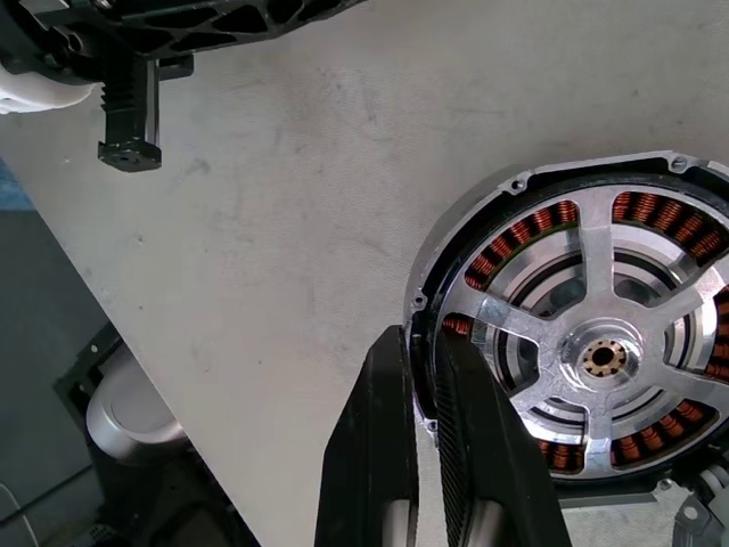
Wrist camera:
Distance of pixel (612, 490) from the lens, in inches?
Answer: Approximately 4.1 inches
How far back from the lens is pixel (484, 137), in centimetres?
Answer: Approximately 15.1 centimetres
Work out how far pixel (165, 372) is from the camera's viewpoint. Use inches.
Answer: Approximately 8.2 inches
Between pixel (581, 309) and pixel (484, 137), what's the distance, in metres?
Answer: Approximately 0.077 metres
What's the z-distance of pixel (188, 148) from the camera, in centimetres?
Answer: Approximately 18.9 centimetres
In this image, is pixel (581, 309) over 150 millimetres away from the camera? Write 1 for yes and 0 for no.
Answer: 0
